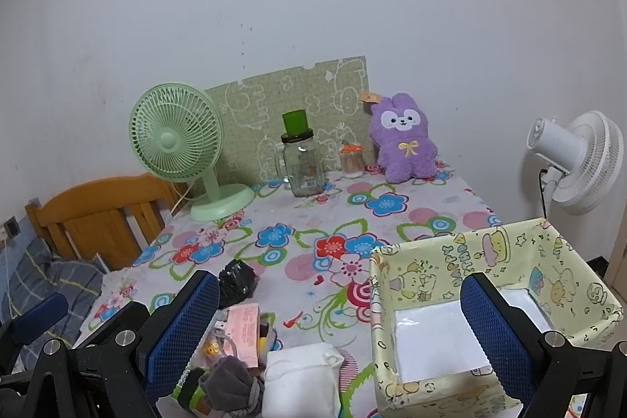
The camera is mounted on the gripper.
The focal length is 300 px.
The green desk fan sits 51.1 centimeters from the camera.
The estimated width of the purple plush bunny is 11.9 centimeters.
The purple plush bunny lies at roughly 64.4 centimeters from the camera.
